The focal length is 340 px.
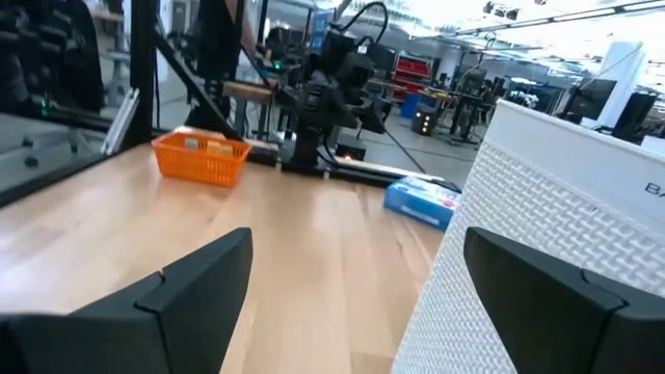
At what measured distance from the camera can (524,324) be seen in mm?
80

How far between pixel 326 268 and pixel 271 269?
0.071 m

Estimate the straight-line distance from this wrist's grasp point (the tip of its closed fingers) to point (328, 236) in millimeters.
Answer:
406

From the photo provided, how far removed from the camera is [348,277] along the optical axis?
1.384ft

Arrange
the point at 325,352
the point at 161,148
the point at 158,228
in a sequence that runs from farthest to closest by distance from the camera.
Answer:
the point at 161,148
the point at 158,228
the point at 325,352

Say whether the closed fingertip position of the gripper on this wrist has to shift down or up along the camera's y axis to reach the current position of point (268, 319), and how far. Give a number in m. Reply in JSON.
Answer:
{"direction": "down", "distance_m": 0.113}

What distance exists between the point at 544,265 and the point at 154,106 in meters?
0.811

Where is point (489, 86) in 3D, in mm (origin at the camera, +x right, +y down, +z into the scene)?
(2230, -1373, 4693)

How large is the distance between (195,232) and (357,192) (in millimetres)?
364

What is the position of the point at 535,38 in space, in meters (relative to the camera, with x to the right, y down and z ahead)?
(2.712, -1.930, 4.414)

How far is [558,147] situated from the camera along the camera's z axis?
0.515 feet

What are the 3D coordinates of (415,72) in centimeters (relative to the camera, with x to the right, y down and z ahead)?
(120.7, -161.4, 481.7)

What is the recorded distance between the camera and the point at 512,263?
0.272 ft

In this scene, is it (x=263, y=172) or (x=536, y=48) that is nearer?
(x=263, y=172)

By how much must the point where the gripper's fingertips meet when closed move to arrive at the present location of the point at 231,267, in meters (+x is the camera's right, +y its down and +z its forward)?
(-0.037, 0.003, -0.021)

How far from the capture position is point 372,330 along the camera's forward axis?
34.1cm

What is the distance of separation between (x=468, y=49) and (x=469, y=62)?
0.598 feet

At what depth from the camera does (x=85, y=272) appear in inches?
13.04

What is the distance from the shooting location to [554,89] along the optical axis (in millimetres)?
4395

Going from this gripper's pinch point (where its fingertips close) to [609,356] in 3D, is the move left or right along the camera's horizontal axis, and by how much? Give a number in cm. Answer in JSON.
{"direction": "right", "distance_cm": 3.8}

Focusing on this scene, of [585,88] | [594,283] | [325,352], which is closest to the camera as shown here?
[594,283]

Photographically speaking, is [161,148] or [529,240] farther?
[161,148]

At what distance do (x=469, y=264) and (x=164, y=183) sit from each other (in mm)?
562

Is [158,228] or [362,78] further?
[362,78]

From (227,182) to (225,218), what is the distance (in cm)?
11.6

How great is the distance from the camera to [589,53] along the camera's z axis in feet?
13.767

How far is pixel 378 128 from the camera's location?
0.615 meters
